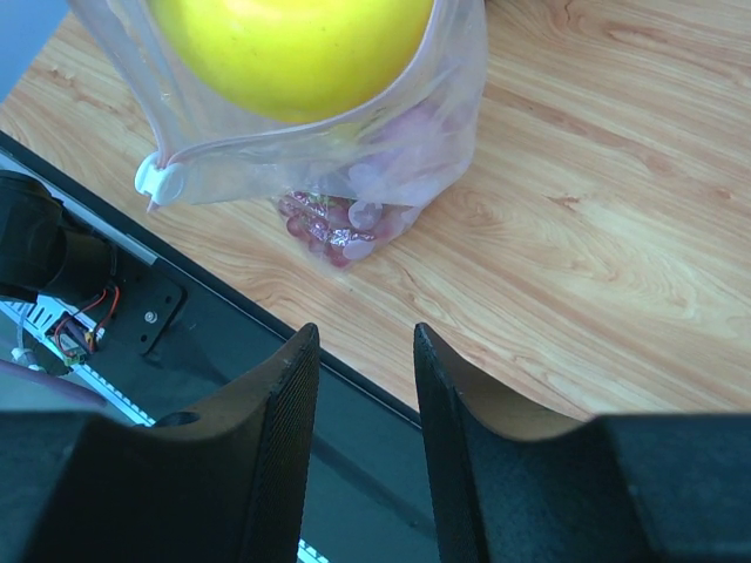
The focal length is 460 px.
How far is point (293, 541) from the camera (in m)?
0.101
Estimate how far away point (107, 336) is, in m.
0.418
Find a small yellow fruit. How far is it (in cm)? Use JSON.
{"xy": [296, 61], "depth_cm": 10.8}
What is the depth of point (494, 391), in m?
0.091
